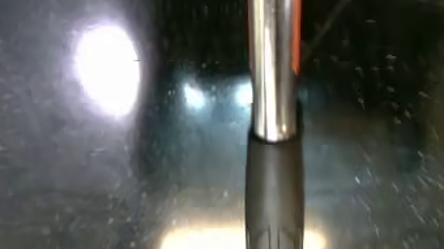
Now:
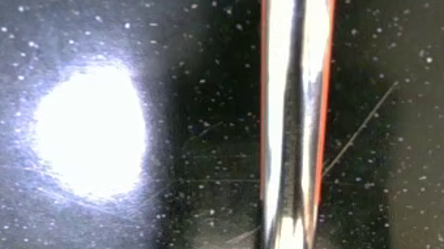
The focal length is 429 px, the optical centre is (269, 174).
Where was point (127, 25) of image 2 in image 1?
out of view
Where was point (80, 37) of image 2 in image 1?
out of view
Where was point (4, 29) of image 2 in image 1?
out of view
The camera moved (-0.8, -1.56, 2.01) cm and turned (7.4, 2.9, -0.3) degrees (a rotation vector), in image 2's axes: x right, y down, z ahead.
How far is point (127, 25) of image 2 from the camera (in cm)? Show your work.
Same point in image 1: out of view, so can't triangulate
Depth by eye: about 7.3 cm
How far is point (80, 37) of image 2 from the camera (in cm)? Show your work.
Same point in image 1: out of view, so can't triangulate
Depth by eye: about 7.4 cm
